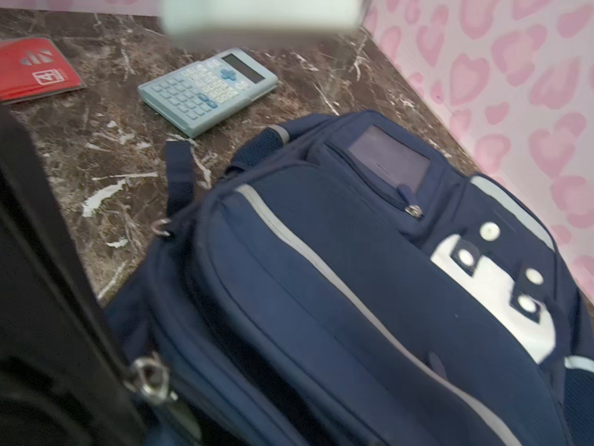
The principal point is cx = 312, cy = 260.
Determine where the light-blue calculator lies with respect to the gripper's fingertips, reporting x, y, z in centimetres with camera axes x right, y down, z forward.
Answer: (-12.4, -25.4, 27.1)
